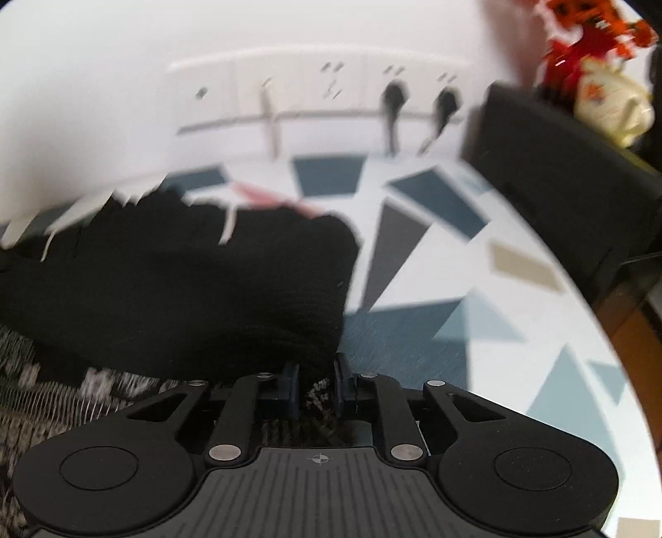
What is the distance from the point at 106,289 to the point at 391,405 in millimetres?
232

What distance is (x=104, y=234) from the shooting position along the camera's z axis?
0.280 meters

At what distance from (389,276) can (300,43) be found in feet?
1.027

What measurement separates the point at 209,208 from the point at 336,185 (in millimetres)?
147

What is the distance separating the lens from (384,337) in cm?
20.8

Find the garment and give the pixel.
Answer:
[186,282]

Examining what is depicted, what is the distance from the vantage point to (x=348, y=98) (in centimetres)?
36.2

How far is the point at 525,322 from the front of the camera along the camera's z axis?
21.2 centimetres

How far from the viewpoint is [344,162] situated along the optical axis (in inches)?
15.55

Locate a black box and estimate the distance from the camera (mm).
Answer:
(558, 166), 249 mm

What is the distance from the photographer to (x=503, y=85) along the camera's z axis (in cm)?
30.0

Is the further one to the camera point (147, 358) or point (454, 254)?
point (454, 254)

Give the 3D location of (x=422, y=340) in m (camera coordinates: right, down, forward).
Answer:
(0.074, 0.036, 0.205)

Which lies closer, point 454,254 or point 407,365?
point 407,365

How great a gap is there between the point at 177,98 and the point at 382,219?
0.311m

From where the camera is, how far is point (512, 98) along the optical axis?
28.6 centimetres

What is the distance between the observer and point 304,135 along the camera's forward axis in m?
0.396

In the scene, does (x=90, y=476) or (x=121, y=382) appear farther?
(x=121, y=382)

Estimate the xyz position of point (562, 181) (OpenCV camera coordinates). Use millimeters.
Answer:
(276, -120, 249)
